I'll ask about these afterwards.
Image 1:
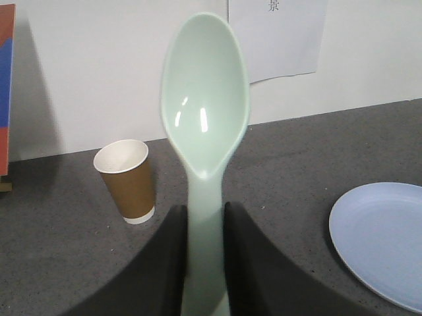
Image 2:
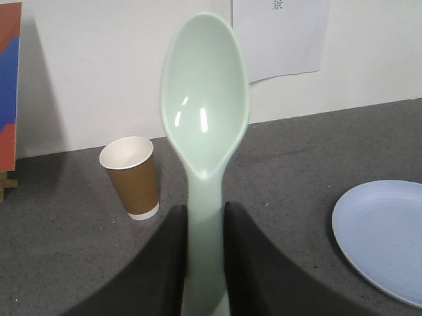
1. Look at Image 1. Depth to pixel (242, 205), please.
About 57.9 cm
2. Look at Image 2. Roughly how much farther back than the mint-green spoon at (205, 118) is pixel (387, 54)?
About 61.1 cm
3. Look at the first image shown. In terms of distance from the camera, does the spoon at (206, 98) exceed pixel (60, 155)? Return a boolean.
False
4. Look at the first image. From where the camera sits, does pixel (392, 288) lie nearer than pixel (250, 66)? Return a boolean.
True
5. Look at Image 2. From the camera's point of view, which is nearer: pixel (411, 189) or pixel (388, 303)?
Pixel (388, 303)
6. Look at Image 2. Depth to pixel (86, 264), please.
About 51.4 cm
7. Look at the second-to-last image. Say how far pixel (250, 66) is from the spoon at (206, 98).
About 59.1 cm
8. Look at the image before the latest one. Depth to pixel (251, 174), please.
About 64.6 cm
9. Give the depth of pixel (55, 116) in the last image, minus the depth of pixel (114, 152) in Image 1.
18.2 cm
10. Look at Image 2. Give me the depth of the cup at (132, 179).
About 51.0 cm
